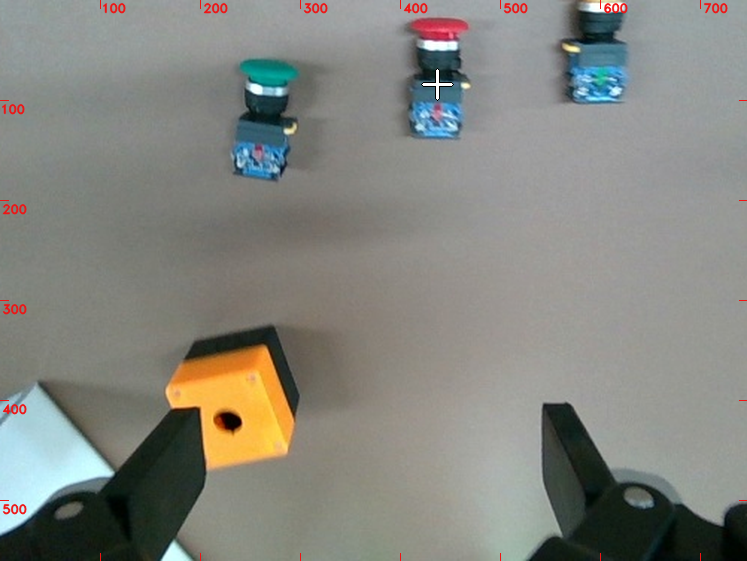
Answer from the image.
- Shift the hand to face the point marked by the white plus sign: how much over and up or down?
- 3.1 cm right / 11.3 cm up
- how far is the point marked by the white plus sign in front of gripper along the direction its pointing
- 23.1 cm
